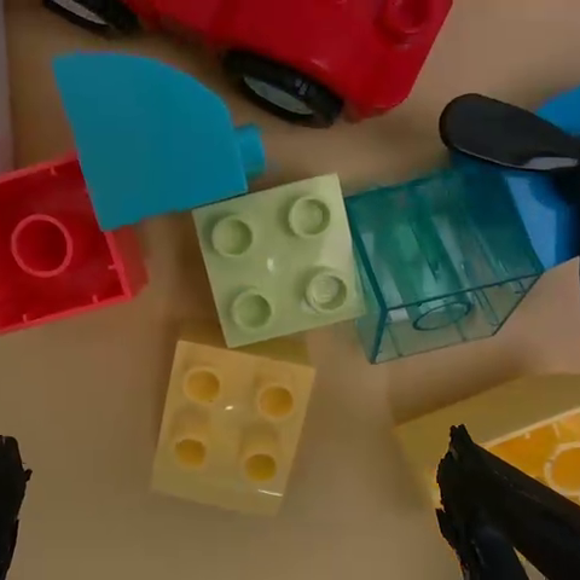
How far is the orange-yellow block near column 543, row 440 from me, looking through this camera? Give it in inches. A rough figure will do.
Looks like 4 inches.

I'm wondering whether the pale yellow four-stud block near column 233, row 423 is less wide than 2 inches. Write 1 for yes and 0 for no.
1

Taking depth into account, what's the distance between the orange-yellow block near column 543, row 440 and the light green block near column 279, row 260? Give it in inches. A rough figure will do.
Around 3 inches.

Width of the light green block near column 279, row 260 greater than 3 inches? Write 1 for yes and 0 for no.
0

